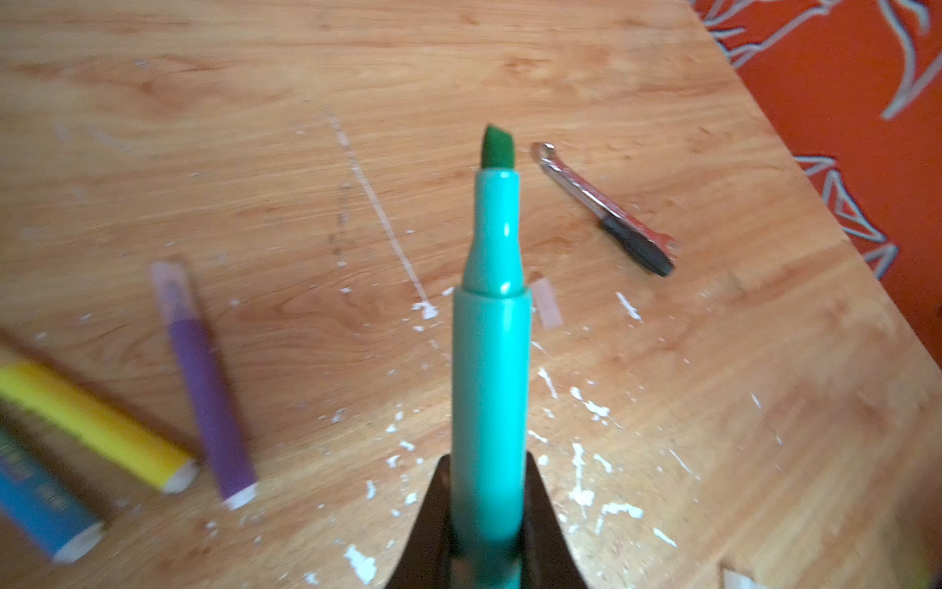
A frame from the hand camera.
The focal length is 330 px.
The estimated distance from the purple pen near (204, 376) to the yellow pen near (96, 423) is 44 mm.
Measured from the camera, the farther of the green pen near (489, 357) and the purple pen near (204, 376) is the purple pen.
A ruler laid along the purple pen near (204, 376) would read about 137 mm.
